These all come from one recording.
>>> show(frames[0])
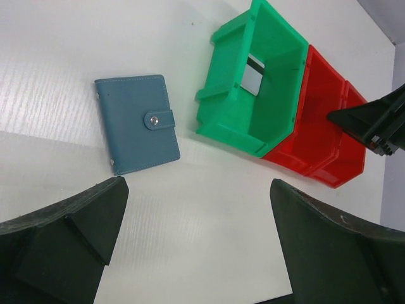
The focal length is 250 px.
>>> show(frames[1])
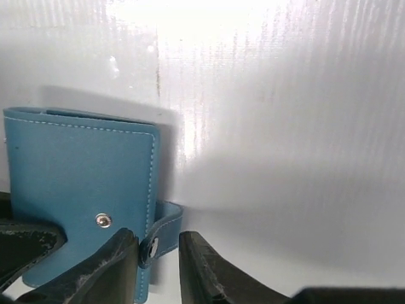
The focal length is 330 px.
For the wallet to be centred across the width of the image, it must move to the right.
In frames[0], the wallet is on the left.
